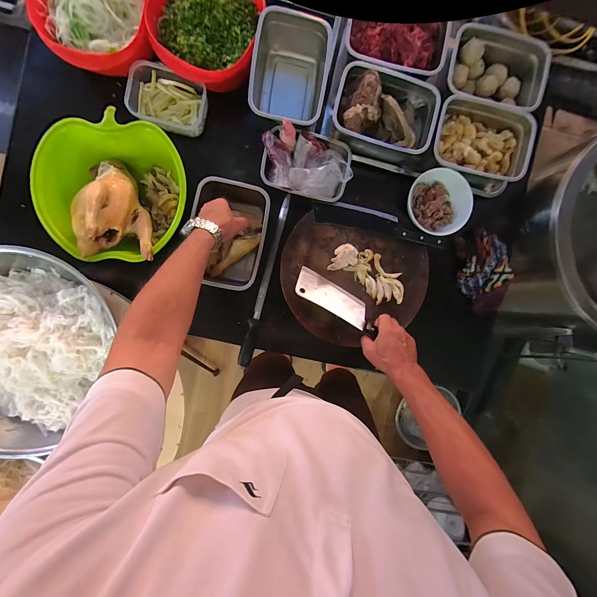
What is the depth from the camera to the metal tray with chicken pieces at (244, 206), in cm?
58.7
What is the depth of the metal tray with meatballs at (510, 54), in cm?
60.3
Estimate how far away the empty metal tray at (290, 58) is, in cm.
58.7
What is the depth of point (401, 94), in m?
0.550
